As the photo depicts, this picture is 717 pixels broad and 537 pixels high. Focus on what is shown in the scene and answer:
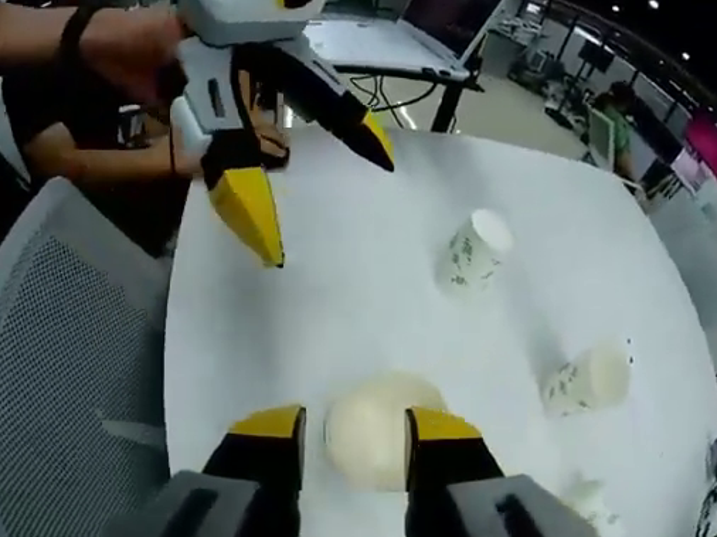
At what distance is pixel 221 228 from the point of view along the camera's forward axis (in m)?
0.318

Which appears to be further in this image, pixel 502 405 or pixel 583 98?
pixel 583 98

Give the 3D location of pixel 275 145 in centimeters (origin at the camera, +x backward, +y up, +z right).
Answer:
(-37.8, 17.2, -11.5)

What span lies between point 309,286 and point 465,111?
103.68 inches

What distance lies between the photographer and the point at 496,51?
3.127 metres

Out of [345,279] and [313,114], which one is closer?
[313,114]

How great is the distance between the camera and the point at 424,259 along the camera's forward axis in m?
0.339

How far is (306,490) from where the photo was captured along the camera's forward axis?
0.188 m

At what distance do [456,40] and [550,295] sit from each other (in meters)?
0.386

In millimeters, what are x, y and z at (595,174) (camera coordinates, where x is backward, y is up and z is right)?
(-642, 273, 706)

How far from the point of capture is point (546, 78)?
332.4 centimetres

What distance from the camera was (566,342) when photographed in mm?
307

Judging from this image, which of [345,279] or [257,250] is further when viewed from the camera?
[345,279]

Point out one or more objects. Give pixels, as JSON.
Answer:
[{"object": "grey mesh chair", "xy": [54, 367]}]

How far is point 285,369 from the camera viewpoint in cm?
24.5

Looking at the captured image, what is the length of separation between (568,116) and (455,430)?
4.693m

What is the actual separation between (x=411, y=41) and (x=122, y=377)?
63.0 cm

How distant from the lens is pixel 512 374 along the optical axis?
0.900ft
